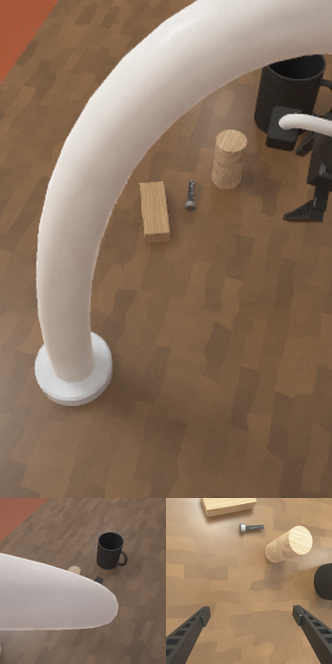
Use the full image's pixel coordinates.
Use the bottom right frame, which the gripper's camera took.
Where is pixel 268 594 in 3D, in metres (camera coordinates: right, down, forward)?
(0.041, 0.029, 0.248)

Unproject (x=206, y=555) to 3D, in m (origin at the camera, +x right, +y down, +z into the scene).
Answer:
(-0.075, -0.045, 0.211)

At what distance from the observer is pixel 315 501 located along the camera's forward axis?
0.29 meters

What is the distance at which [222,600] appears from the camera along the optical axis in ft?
0.72

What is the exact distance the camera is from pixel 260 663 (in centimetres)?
24.1

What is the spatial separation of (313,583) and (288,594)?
7.4 cm

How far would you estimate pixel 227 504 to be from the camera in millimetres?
201

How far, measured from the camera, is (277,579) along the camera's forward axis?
255mm

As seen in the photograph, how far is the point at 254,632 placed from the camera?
0.24 meters

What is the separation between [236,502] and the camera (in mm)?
206

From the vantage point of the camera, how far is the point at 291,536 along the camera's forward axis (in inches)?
6.80

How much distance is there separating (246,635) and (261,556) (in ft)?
0.53

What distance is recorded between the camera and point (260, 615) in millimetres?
241

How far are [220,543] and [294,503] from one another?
7.80 inches

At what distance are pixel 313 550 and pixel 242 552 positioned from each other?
176mm

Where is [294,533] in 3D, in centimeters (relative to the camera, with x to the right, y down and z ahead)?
(6.8, -7.1, 17.5)

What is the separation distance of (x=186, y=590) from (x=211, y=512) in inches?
5.51
